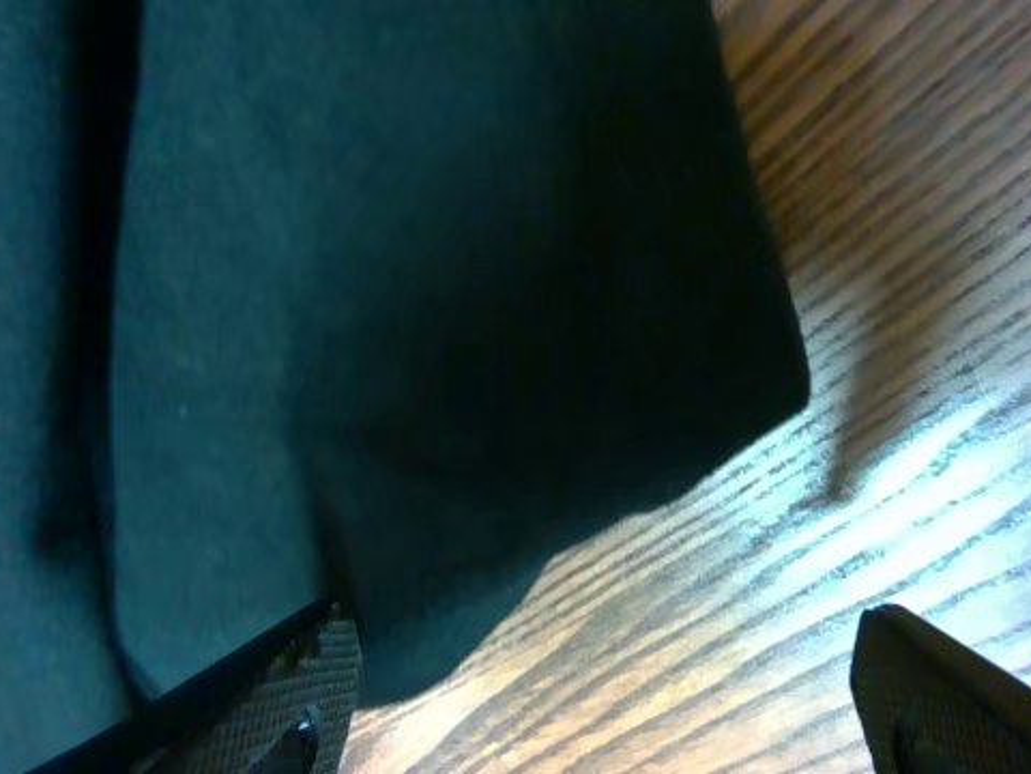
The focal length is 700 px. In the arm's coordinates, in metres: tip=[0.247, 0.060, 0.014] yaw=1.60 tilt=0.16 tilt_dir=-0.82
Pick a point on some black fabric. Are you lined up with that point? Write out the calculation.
Black fabric: at (417, 261)
Going straight down, the gripper lands at: (621, 518)
Offset right in the picture ≈ -0.029 m
Offset up in the picture ≈ 0.044 m
Picture right, in the arm's axes = (cos(yaw), sin(yaw)) = (cos(1.60), sin(1.60)) = (-0.029, 1.000)
Picture up, in the arm's axes = (-sin(yaw), cos(yaw)) = (-1.000, -0.029)
Move = offset right · picture right + offset up · picture up = -0.029 · (-0.029, 1.000) + 0.044 · (-1.000, -0.029) = (-0.043, -0.030) m
Target = tip + move = (0.247, 0.060) + (-0.043, -0.030) = (0.204, 0.030) m
Distance to move = √((-0.043)² + (-0.030)²) = 0.052 m
Lined up (within 0.02 m)? 0.052 ≥ 0.02, so no
